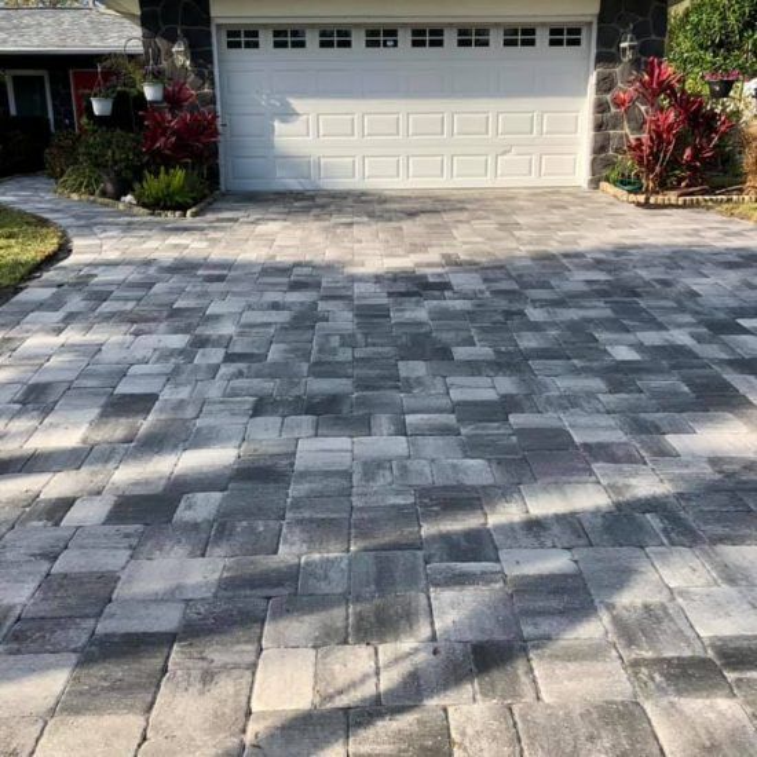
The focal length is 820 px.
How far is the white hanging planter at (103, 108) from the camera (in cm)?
1113.3
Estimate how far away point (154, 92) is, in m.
10.344
